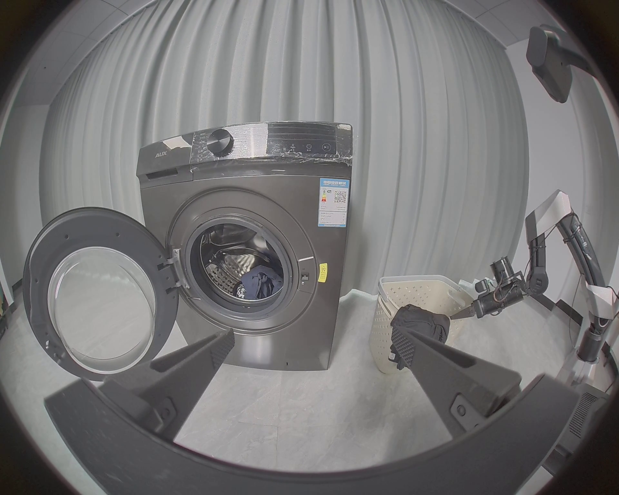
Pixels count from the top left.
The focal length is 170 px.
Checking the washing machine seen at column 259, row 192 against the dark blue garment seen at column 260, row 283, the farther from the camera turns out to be the dark blue garment.
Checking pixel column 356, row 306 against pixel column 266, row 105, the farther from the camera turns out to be pixel column 356, row 306.
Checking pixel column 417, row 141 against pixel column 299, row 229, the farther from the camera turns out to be pixel column 417, row 141.
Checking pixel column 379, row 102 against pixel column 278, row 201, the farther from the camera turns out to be pixel column 379, row 102.
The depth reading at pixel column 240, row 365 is 22.7 inches.
